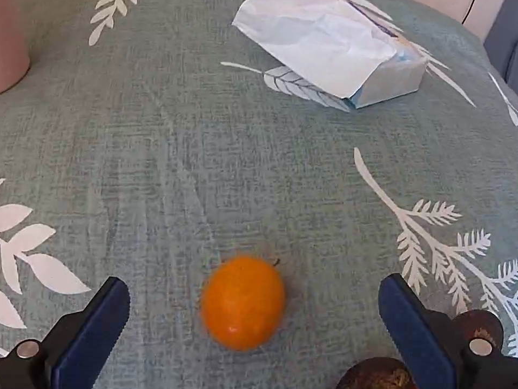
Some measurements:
Query: For my lab report, what is the width of the orange at x=243, y=296?
Result: 37 mm
Query: The orange at x=243, y=296 or the tissue box at x=363, y=62: which one is nearer the camera?
Result: The orange
